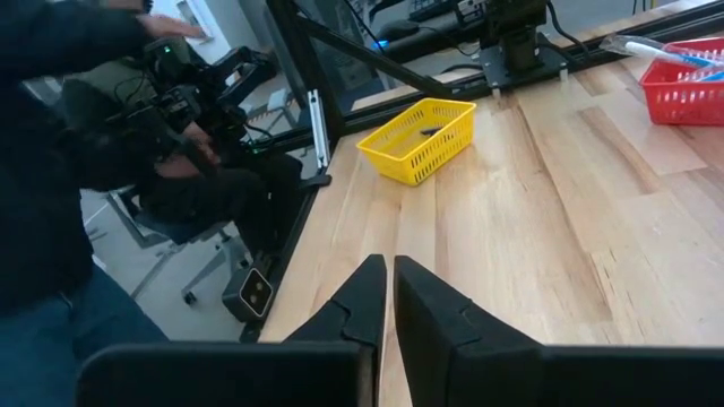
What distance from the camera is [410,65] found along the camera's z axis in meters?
0.97

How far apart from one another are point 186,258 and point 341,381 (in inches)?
98.81

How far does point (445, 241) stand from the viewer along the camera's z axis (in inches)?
16.12

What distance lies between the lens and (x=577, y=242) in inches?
13.53

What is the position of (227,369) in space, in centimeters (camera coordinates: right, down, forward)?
(-1.3, 1.6, 3.5)

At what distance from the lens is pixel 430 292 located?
79 millimetres

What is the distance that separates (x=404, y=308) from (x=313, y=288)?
1.170 feet

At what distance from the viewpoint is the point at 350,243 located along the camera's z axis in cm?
47.0

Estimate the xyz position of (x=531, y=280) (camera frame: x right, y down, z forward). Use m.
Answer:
(0.157, 0.068, 0.331)

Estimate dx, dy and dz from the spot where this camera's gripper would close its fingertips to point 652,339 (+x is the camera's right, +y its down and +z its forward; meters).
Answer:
(0.199, 0.077, 0.149)

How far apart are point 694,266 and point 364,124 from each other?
0.55m

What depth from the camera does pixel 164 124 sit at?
637mm

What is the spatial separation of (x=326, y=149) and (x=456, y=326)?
635 mm

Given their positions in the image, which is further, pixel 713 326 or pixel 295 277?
pixel 295 277

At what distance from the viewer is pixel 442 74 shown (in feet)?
2.68

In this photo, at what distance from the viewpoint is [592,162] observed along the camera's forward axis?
16.59 inches

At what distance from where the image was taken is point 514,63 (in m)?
0.62

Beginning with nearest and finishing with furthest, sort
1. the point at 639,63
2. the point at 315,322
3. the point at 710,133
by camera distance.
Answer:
the point at 315,322 < the point at 710,133 < the point at 639,63

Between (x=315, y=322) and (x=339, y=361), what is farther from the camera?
(x=315, y=322)

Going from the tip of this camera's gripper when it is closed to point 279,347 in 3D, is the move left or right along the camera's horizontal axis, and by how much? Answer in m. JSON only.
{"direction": "left", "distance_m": 0.018}

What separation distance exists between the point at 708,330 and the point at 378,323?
0.31 metres

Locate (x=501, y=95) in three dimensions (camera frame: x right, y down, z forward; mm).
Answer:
(249, -192, 635)

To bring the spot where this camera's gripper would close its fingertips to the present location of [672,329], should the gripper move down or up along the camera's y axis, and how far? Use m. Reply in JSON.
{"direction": "down", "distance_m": 0.070}

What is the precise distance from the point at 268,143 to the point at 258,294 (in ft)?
1.58

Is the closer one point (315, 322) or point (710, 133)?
point (315, 322)

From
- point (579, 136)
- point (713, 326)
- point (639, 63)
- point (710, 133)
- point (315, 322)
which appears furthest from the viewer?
point (639, 63)

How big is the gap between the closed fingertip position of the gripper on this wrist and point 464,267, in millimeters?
282
